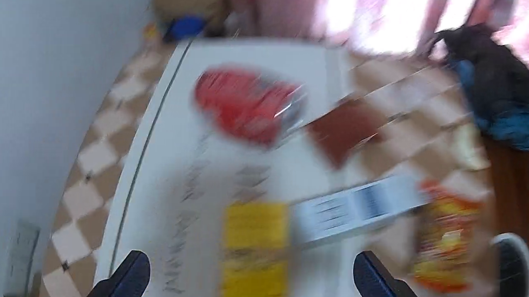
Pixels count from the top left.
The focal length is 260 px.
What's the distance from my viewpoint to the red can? 21.3 cm.
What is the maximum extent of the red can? 10.6 cm.
